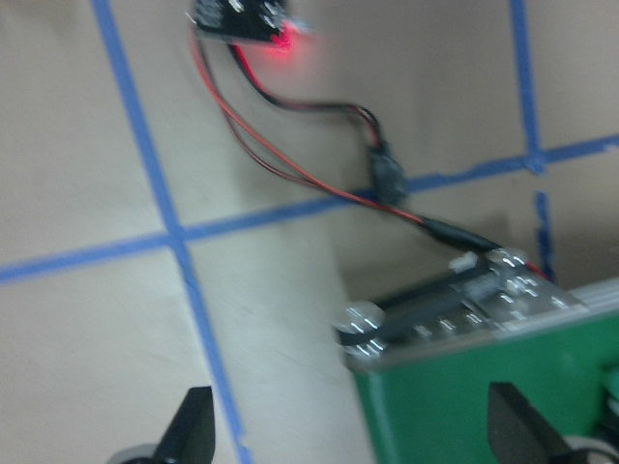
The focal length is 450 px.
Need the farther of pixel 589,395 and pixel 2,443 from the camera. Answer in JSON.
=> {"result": "pixel 2,443"}
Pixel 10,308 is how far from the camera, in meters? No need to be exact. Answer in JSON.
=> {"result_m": 0.29}
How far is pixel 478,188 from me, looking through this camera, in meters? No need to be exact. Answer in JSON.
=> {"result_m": 0.29}
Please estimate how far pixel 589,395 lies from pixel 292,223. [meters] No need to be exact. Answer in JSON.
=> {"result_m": 0.20}
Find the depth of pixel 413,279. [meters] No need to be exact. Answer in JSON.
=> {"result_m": 0.30}
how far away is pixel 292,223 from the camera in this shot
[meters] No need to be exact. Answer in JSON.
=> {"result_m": 0.29}
